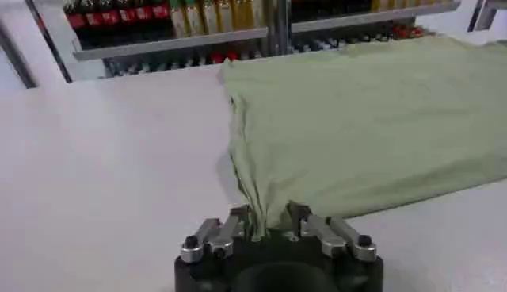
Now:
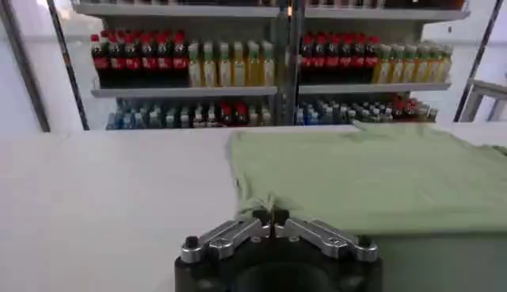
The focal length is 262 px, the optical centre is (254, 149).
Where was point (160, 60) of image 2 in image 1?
[139, 11]
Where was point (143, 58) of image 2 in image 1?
[120, 10]
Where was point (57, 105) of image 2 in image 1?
[46, 77]
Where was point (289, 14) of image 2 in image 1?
out of view
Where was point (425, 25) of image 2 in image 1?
out of view
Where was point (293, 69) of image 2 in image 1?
[283, 5]
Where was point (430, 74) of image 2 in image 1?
out of view
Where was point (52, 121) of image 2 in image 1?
[45, 94]
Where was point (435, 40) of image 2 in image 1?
out of view
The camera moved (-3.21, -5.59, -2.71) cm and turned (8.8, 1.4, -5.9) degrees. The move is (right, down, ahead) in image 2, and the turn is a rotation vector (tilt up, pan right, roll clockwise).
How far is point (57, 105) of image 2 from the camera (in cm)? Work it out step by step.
In image 1: (46, 77)
Lens distortion: small
Corrected for the turn = (46, 77) rotated by (-8.8, -1.4, 5.9) degrees = (49, 97)
Shift in x = 49 - 57 = -8 px, too small to triangulate
Estimated depth ≈ 185.3 cm
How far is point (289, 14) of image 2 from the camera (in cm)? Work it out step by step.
In image 1: out of view, so can't triangulate
Estimated depth ≈ 114.2 cm
